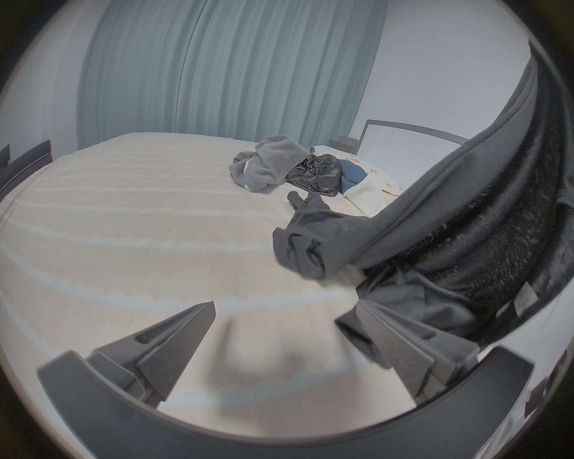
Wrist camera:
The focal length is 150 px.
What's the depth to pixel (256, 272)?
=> about 170 millimetres
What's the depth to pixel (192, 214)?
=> about 219 millimetres
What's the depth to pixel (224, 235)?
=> about 203 millimetres
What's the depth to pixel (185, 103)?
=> about 990 millimetres
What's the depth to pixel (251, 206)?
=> about 282 millimetres
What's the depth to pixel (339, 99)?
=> about 1200 millimetres
